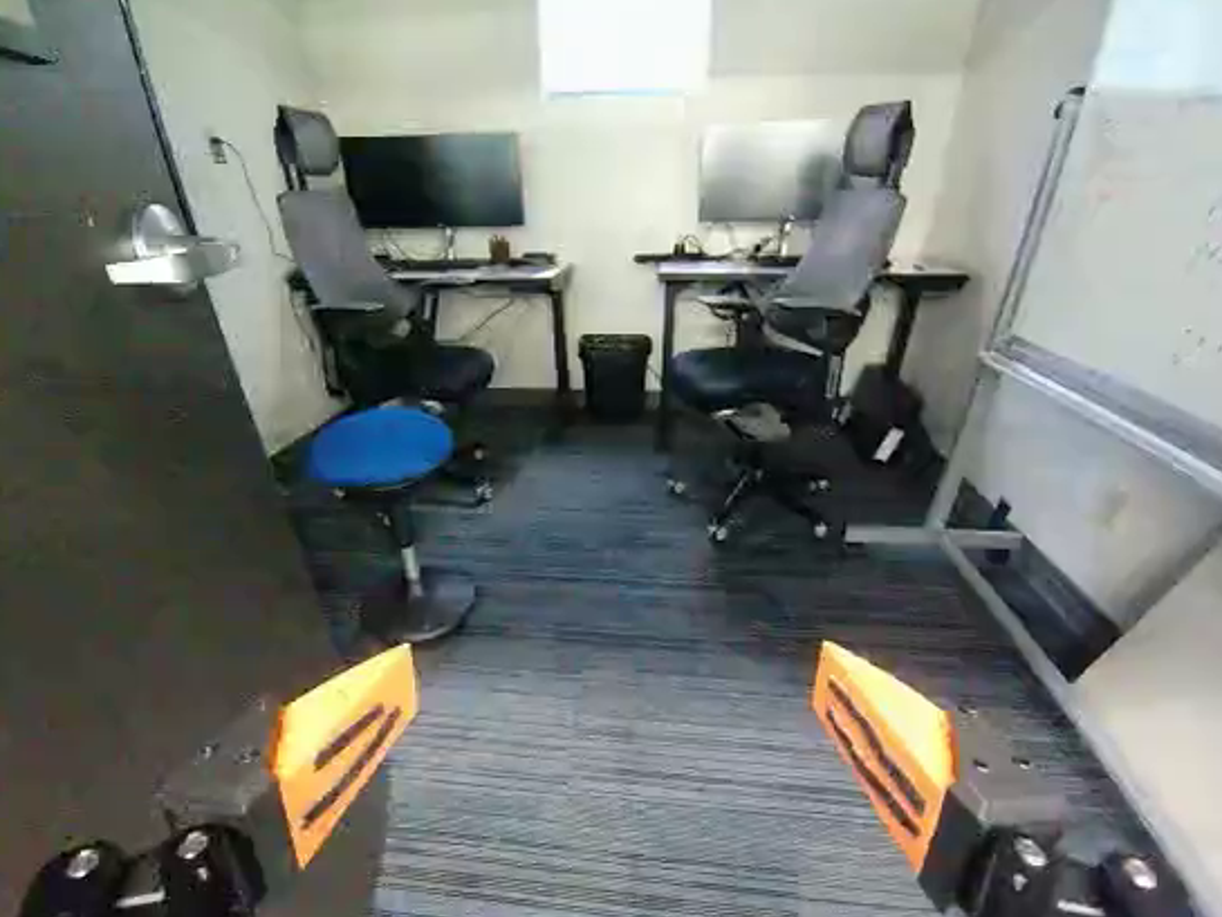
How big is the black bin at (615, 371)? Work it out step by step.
Actual size ≈ 42.2 cm
Edges: (615, 335), (615, 420)
Size in the image = 420 - 335 = 85 px
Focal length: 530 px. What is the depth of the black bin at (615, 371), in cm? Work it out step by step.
Distance = focal length · actual size / size in the image = 530 · 42.2 / 85 = 263.1 cm
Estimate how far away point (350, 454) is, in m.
1.178
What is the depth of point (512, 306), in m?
2.810
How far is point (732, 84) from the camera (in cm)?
220.1
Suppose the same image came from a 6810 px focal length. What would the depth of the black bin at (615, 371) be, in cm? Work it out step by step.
Distance = focal length · actual size / size in the image = 6810 · 42.2 / 85 = 3381.0 cm
